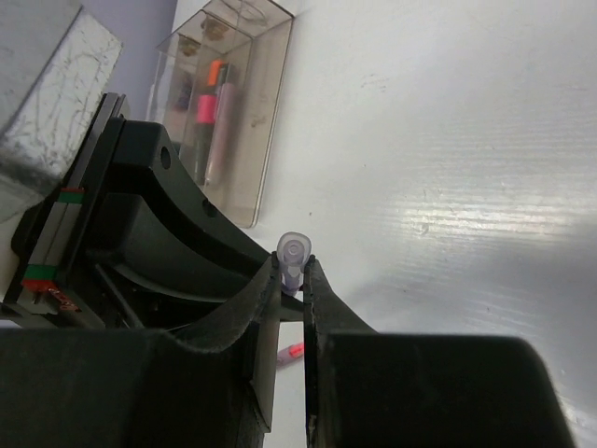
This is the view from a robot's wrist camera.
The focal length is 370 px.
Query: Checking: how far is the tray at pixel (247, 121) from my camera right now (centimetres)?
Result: 41.2 cm.
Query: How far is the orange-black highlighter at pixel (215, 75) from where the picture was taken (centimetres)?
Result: 46.3 cm.
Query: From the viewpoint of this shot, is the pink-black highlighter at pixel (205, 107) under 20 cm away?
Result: No.
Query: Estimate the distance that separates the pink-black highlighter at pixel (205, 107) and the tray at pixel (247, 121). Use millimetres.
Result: 60 mm.
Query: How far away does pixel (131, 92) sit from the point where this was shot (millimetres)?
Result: 702 mm.
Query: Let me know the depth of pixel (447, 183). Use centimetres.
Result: 21.8 cm.
